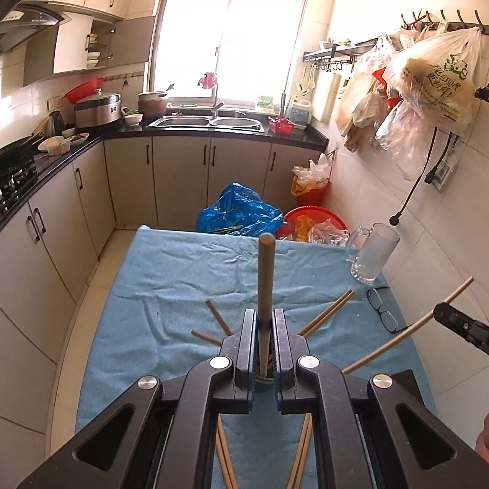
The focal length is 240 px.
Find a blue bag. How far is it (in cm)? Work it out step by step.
Position in the image: (239, 211)
Endpoints: (209, 207), (281, 212)
Size in the image = √((281 - 209)² + (212 - 207)²) = 72 px
True size ≈ 28.5 cm
Distance from the camera = focal length × true size / size in the image = 240 × 28.5 / 72 = 95.0 cm
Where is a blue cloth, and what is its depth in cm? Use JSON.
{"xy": [167, 275], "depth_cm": 49.3}
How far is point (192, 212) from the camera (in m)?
1.572
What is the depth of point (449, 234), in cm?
50.7
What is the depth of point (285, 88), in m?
1.532
